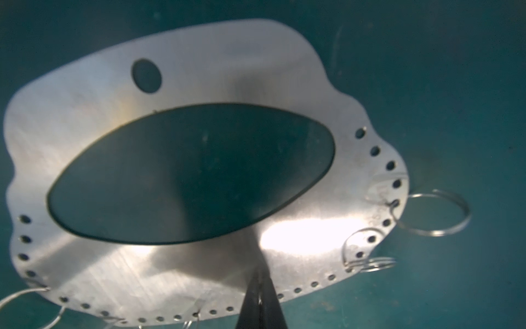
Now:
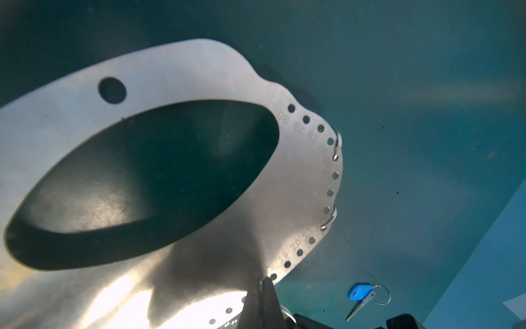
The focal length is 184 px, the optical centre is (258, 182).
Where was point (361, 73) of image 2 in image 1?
out of view
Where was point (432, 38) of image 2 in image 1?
out of view
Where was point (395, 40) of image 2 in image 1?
out of view
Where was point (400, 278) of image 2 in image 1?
out of view
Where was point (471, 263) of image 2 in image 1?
out of view
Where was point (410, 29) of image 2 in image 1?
out of view
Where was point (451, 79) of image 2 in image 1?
out of view
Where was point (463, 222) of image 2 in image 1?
out of view
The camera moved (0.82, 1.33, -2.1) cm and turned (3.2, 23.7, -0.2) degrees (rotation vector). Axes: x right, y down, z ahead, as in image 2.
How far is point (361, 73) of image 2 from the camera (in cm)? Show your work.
In image 1: out of view, so can't triangulate
Depth ≈ 11.7 cm
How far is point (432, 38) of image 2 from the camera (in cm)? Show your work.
In image 1: out of view, so can't triangulate
Depth ≈ 13.3 cm
